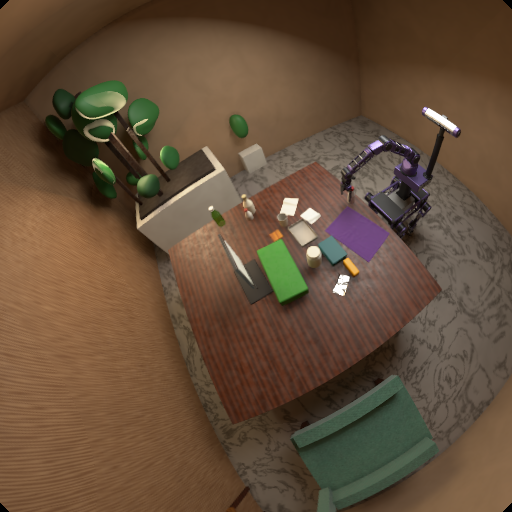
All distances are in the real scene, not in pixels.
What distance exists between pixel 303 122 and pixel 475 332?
376.5cm

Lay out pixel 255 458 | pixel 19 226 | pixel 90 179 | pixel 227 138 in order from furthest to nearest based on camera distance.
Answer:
pixel 227 138 → pixel 90 179 → pixel 255 458 → pixel 19 226

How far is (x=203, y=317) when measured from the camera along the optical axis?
4.850 feet

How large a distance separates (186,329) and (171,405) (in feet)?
3.164

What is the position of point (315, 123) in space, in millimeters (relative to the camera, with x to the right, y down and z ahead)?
(1018, -2267, 3087)

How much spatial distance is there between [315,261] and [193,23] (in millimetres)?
2813

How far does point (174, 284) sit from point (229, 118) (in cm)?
235.1

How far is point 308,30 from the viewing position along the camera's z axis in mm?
1701

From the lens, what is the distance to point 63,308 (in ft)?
3.349

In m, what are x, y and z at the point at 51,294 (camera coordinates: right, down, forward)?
(-1.385, 0.261, 0.964)

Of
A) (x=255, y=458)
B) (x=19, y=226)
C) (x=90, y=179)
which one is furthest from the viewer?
(x=90, y=179)

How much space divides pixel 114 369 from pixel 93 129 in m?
1.960

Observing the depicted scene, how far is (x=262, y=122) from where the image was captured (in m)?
2.741

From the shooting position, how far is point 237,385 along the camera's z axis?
46.83 inches

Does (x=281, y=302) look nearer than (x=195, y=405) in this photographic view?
Yes

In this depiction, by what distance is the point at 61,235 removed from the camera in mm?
1279

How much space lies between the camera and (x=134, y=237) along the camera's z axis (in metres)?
2.618

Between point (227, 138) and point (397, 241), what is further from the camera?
point (227, 138)

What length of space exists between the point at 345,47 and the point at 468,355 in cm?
442.7

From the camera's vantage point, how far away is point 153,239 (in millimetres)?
2418

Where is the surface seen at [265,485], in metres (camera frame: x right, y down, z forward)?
(0.094, 2.282, 1.245)

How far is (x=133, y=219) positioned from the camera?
2840 mm

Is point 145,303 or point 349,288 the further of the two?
point 145,303
